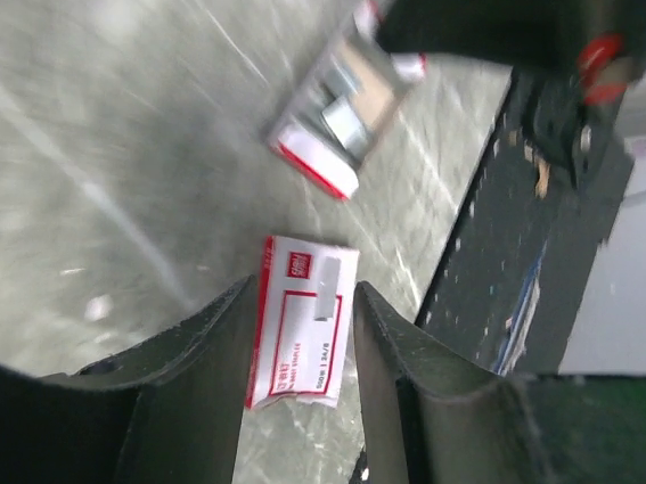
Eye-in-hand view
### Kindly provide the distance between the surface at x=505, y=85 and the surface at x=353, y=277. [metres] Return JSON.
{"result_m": 0.15}

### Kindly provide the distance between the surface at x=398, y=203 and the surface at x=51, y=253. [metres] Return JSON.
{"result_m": 0.14}

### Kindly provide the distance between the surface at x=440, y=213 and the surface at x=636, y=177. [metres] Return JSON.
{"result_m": 0.18}

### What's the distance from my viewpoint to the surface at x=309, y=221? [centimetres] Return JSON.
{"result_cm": 19}

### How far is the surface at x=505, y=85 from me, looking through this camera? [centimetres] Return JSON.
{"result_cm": 25}

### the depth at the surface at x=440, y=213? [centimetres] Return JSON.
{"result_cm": 23}

